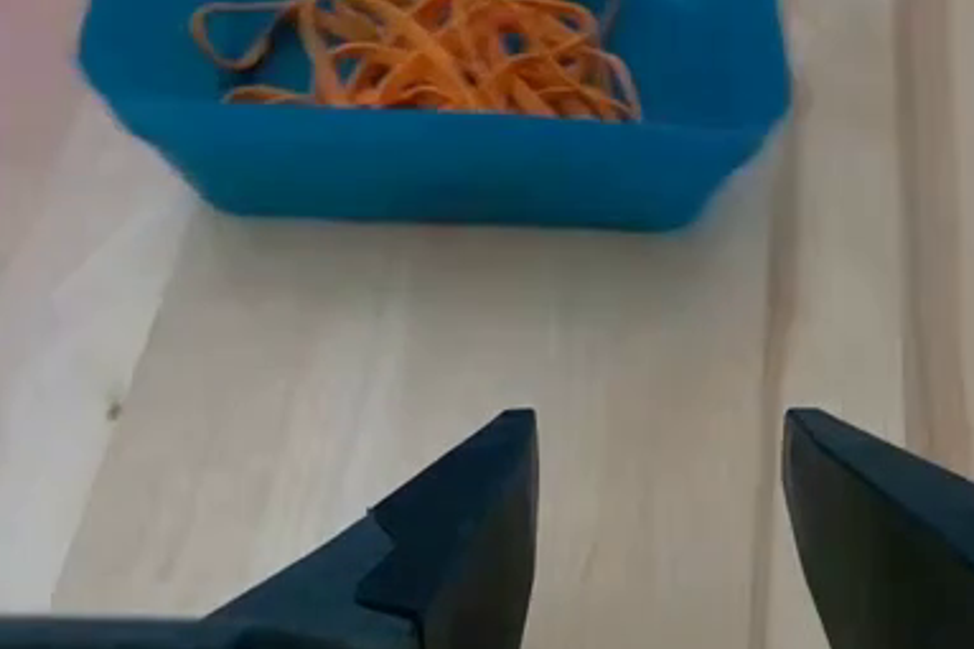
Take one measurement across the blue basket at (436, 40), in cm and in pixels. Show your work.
Actual size ≈ 18.5 cm
Edge pixels: (82, 40), (779, 40)
Size in pixels = 779 - 82 = 697 px
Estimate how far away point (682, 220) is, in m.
0.272
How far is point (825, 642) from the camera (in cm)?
23.4
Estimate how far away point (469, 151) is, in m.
0.223
